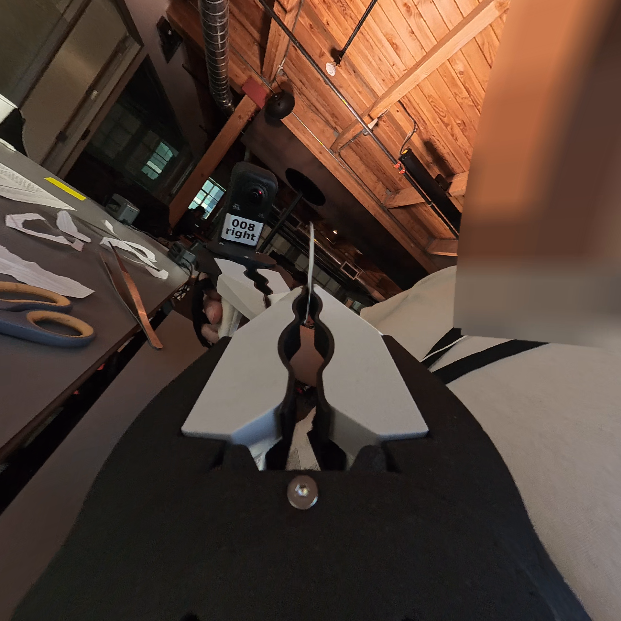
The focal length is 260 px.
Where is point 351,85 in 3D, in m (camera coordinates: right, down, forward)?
(0.478, -2.652, 3.071)

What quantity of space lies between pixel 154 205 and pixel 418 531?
142.46 inches

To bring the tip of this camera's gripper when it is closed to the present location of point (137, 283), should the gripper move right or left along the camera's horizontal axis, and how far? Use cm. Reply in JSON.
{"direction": "left", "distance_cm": 29.3}

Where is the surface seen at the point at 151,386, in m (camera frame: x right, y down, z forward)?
(-0.150, 0.072, 0.245)

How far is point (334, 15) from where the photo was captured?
2.480m

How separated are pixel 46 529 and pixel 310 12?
3970mm

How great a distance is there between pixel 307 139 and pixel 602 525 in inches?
183.30

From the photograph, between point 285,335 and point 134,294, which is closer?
point 285,335

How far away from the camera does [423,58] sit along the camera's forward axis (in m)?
2.221

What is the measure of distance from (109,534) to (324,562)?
0.131 feet

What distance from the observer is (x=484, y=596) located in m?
0.038

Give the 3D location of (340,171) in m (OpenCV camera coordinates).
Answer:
(0.480, -2.230, 4.182)

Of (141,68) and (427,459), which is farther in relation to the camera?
(141,68)

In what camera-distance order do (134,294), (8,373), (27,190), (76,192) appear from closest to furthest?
(8,373) → (134,294) → (27,190) → (76,192)

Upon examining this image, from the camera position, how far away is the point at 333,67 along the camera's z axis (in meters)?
2.712

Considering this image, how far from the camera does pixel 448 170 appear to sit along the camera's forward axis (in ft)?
10.581

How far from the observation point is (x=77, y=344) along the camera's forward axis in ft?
0.725

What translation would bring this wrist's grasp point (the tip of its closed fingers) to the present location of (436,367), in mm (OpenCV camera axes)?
(124, 71, 102)

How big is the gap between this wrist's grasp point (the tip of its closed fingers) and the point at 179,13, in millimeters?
4951

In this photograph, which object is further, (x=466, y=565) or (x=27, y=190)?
(x=27, y=190)

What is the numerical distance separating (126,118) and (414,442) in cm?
540.8

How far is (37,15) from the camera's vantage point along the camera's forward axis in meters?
2.061

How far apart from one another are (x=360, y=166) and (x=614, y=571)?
4872 millimetres

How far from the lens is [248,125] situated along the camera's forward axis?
4049 millimetres

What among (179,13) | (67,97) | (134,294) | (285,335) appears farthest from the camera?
(179,13)

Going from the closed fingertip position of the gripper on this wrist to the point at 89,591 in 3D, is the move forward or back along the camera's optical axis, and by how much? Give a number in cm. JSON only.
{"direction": "back", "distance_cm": 11.3}

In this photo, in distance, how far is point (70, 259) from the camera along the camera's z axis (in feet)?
1.188
